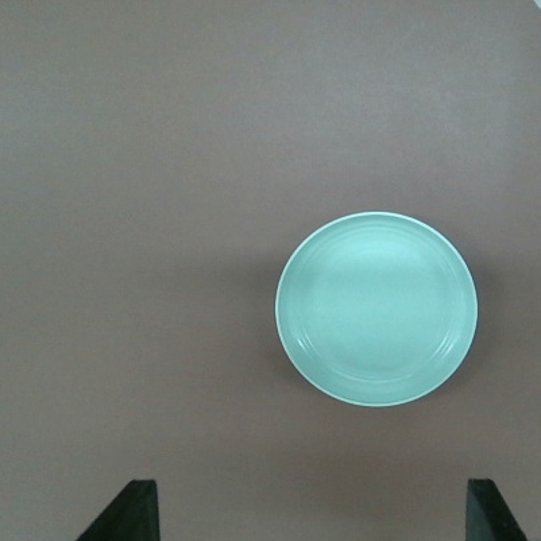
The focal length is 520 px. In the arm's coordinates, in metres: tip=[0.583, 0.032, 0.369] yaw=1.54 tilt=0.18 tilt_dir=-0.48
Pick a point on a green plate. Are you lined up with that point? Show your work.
Green plate: pixel (377, 300)
Spot straight below the gripper: (365, 262)
Gap right in the image ~ 0.012 m
Gap up in the image ~ -0.039 m
Image right, in the arm's axes = (cos(yaw), sin(yaw)) = (cos(1.54), sin(1.54)) = (0.031, 1.000)
Image up, in the arm's axes = (-sin(yaw), cos(yaw)) = (-1.000, 0.031)
Move = gap right * image right + gap up * image up = 0.012 * (0.031, 1.000) + (-0.039) * (-1.000, 0.031) = (0.039, 0.011) m
Goal = tip + move = (0.583, 0.032) + (0.039, 0.011) = (0.622, 0.043) m
Length of the move = sqrt(0.039**2 + 0.011**2) = 0.041 m
Lined up (within 0.02 m)? 0.041 >= 0.02, so no
